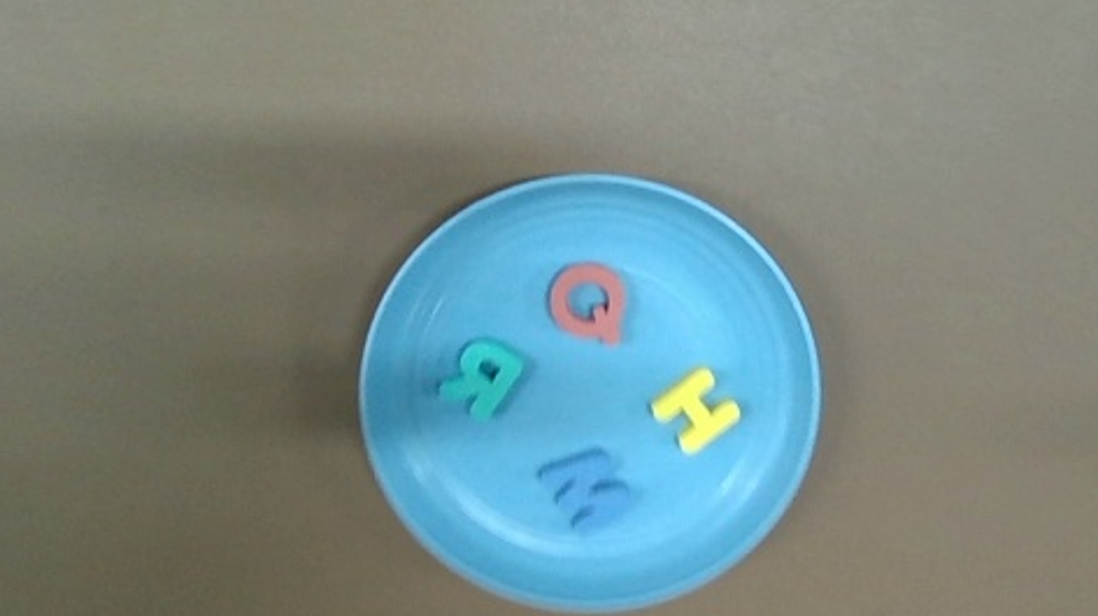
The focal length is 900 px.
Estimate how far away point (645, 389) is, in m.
0.409
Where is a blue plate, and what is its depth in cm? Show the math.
Position in the image: (589, 373)
Endpoints: (361, 392), (820, 392)
Apparent span = 820 - 361 = 459 px
True span: about 19.6 cm
Depth = focal length * true span / apparent span = 900 * 19.6 / 459 = 38.4 cm
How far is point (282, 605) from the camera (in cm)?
43.4
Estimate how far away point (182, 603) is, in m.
0.430
